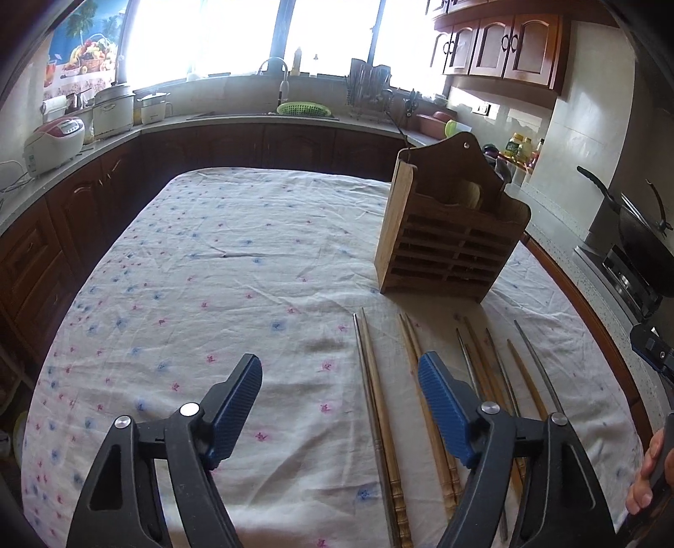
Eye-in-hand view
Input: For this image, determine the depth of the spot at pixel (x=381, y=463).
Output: 15.1 centimetres.
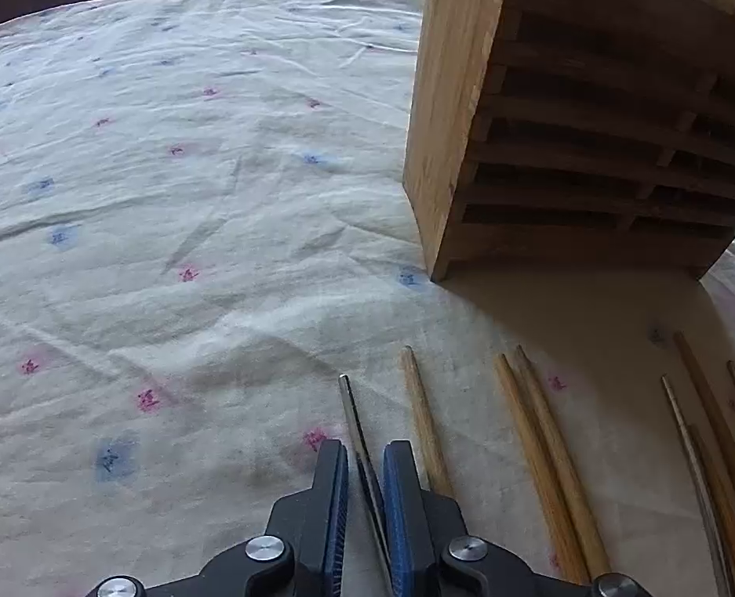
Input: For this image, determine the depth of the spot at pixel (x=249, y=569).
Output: 6.7 centimetres.
